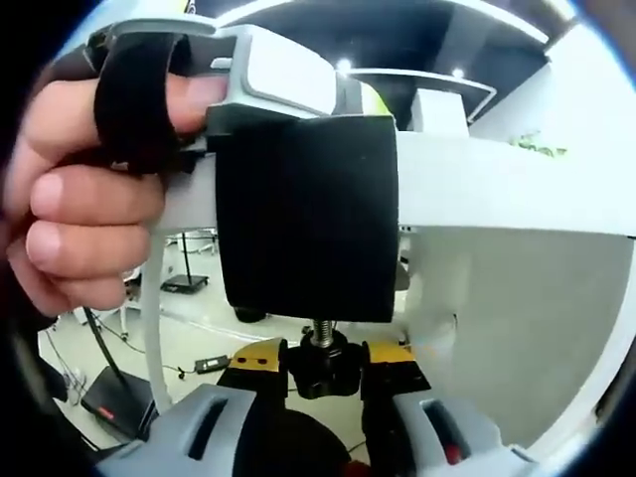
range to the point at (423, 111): 2490 mm
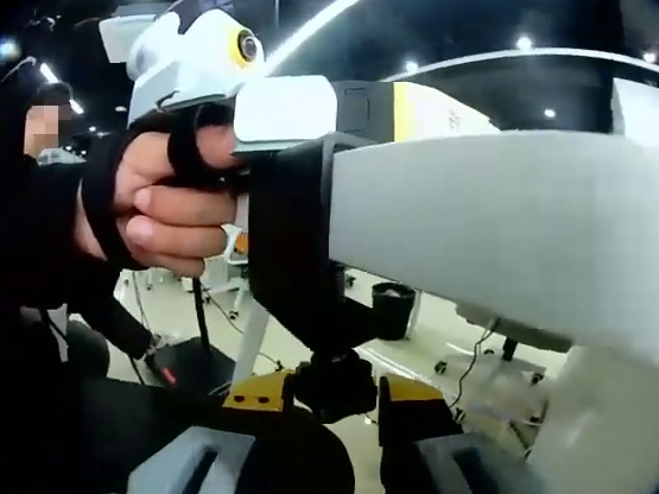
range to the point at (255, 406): 72 mm
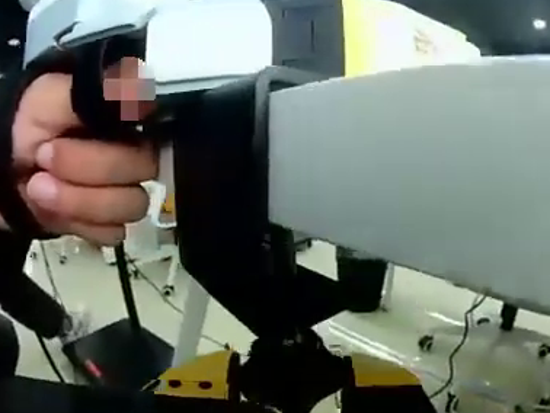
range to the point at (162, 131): 116 mm
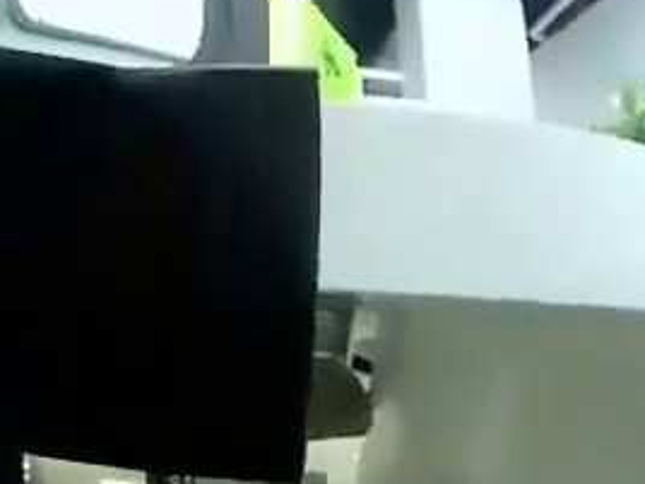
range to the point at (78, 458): 59 mm
